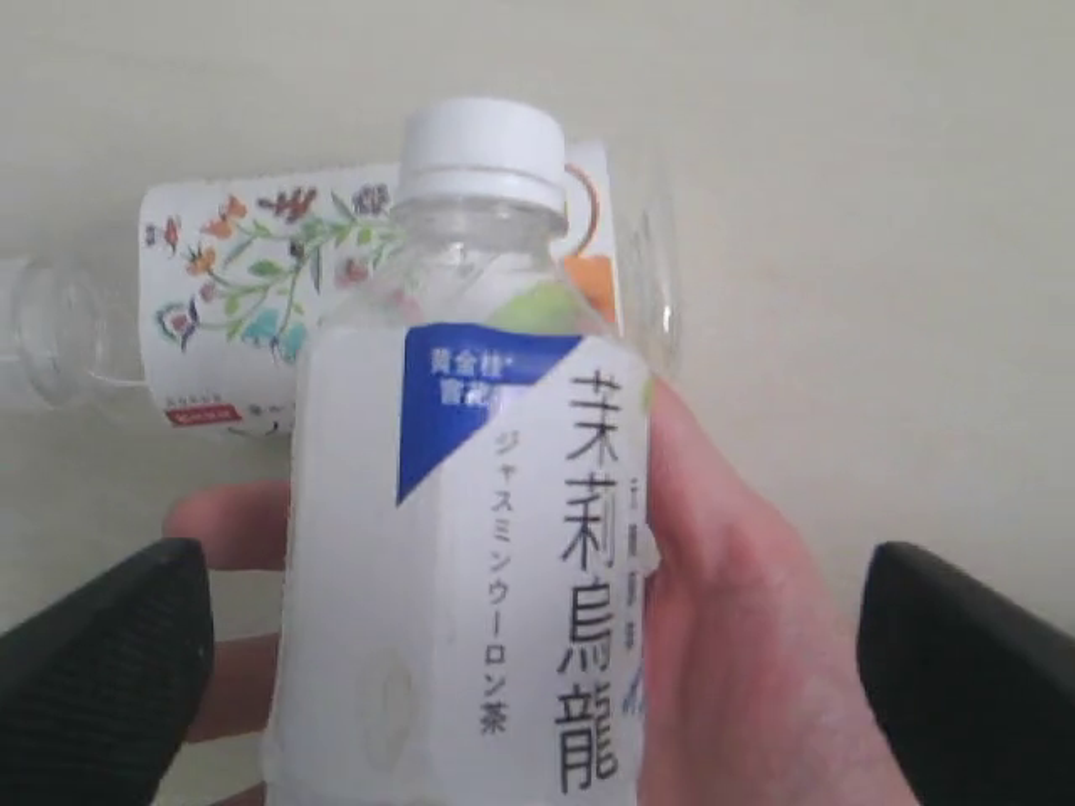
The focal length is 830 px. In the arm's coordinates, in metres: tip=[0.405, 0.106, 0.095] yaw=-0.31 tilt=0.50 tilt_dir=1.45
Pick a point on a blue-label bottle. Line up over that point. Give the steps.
Blue-label bottle: at (489, 506)
Going straight down, the gripper lands at: (545, 603)
Offset right in the image: about -0.006 m
Offset up in the image: about 0.014 m
Image right, in the arm's axes = (cos(yaw), sin(yaw)) = (cos(-0.31), sin(-0.31)) = (0.952, -0.305)
Image up, in the arm's axes = (-sin(yaw), cos(yaw)) = (0.305, 0.952)
Move = offset right * image right + offset up * image up = -0.006 * (0.952, -0.305) + 0.014 * (0.305, 0.952) = (-0.001, 0.015) m
New position = tip + move = (0.405, 0.106) + (-0.001, 0.015) = (0.404, 0.121) m
Distance to move = sqrt((-0.001)^2 + 0.015^2) = 0.015 m
Lined up to begin with (within 0.02 m)? 0.015 < 0.02, so yes
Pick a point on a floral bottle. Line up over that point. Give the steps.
Floral bottle: at (254, 286)
Going straight down, the gripper lands at: (545, 603)
Offset right in the image: about -0.075 m
Offset up in the image: about 0.062 m
Image right, in the arm's axes = (cos(yaw), sin(yaw)) = (cos(-0.31), sin(-0.31)) = (0.952, -0.305)
Image up, in the arm's axes = (-sin(yaw), cos(yaw)) = (0.305, 0.952)
Move = offset right * image right + offset up * image up = -0.075 * (0.952, -0.305) + 0.062 * (0.305, 0.952) = (-0.052, 0.082) m
New position = tip + move = (0.405, 0.106) + (-0.052, 0.082) = (0.353, 0.188) m
Distance to move = sqrt((-0.052)^2 + 0.082^2) = 0.097 m
Lined up to begin with (within 0.02 m)? 0.097 >= 0.02, so no
